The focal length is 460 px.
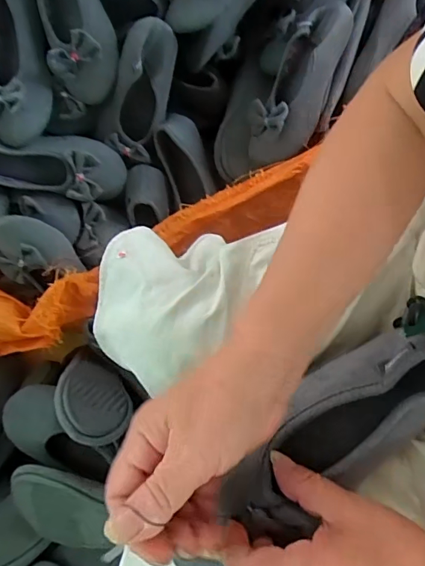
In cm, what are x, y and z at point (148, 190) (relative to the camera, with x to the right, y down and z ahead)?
(-9.7, -14.2, 69.8)

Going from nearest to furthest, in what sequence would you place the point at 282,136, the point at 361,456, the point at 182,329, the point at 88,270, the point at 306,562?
the point at 306,562 < the point at 361,456 < the point at 182,329 < the point at 282,136 < the point at 88,270

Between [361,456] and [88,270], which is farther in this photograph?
[88,270]

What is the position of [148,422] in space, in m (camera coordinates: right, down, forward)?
(-0.035, 0.077, 0.266)

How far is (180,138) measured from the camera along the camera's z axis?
69.0 centimetres

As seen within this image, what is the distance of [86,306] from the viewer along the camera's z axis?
0.687 metres

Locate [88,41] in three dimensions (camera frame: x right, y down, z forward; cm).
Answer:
(-17.3, -33.7, 62.5)

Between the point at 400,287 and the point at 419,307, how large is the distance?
0.039 meters

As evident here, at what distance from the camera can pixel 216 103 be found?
75.5 centimetres

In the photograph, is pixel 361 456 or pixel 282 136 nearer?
pixel 361 456

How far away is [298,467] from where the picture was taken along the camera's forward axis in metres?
0.316

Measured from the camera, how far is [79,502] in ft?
1.889

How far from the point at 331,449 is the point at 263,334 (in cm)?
15.8

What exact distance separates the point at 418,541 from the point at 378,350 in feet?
0.414

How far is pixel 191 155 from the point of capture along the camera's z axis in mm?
695

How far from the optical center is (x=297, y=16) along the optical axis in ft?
2.159

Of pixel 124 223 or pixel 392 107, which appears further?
pixel 124 223

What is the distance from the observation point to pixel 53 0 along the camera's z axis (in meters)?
0.632

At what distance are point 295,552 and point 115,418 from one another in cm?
36.8

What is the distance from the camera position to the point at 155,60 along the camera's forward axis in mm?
648

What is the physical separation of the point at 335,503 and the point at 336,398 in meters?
0.069

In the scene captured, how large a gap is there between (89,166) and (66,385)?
314 millimetres

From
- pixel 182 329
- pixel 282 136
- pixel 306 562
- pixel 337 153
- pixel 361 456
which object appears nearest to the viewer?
pixel 306 562
